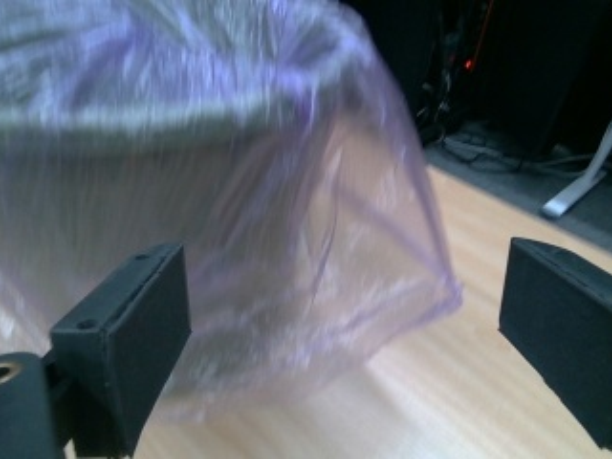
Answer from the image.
Prompt: Can you tell how far pixel (590, 379) is from the camera?
Options: 0.072 m | 0.042 m | 0.123 m
Response: 0.072 m

Prompt: Could you check if pixel (528, 180) is closer to the camera than 4 m?
Options: No | Yes
Response: Yes

Prompt: Can you tell if pixel (456, 129) is more than 1 m away from the camera?
Options: No | Yes
Response: Yes

Prompt: How far into the scene is pixel (188, 35), counting from the camera?
Options: 0.126 m | 0.182 m | 0.380 m | 0.263 m
Response: 0.263 m

Prompt: How much farther from the camera is pixel (494, 255) than pixel (437, 440)?
Options: 0.209 m | 0.137 m
Response: 0.137 m

Prompt: If I drew a straight line from pixel (456, 129) to pixel (590, 379), how long would it be?
Options: 2.129 m | 1.184 m
Response: 2.129 m

